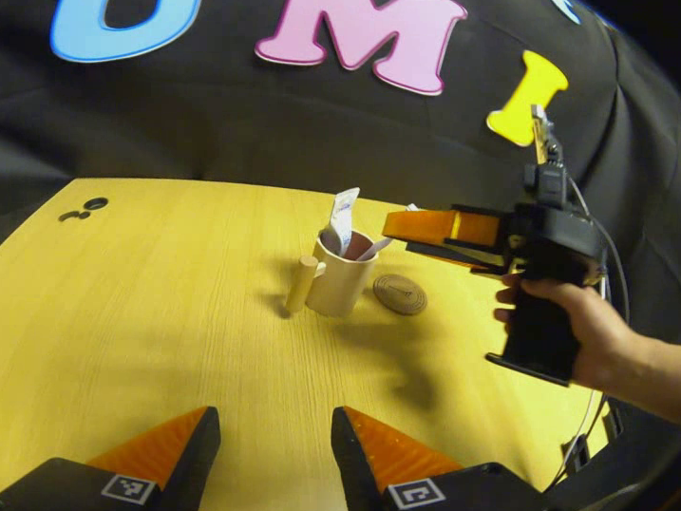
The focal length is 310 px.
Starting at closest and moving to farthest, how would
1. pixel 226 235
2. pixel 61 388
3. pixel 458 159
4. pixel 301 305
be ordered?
pixel 61 388
pixel 301 305
pixel 226 235
pixel 458 159

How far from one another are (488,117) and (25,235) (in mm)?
969

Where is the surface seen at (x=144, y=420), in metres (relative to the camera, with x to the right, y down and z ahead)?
(-0.170, 0.170, 0.193)

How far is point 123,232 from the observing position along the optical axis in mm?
405

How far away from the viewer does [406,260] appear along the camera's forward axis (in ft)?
1.841

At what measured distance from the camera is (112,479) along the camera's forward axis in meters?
0.048

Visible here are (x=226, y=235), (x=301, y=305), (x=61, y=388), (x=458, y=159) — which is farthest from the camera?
(x=458, y=159)

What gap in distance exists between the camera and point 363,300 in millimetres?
432

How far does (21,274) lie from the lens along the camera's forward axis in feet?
0.829

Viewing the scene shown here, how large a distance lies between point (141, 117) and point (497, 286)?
81.6 centimetres

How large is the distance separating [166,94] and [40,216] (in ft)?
1.199

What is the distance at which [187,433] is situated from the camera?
9.7 cm

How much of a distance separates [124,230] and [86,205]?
14.5 centimetres

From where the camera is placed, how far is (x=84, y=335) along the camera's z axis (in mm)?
235

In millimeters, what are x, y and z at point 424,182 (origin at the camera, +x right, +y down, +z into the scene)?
(206, -198, 698)

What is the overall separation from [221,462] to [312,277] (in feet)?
0.775

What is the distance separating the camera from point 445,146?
2.033ft

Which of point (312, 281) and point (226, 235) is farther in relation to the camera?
point (226, 235)

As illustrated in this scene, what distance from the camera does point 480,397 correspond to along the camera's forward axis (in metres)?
0.328

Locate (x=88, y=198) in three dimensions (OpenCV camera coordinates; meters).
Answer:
(-0.497, -0.147, 0.451)

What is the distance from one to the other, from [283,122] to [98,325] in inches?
20.02

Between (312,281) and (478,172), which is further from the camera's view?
(478,172)

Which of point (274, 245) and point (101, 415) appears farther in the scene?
point (274, 245)
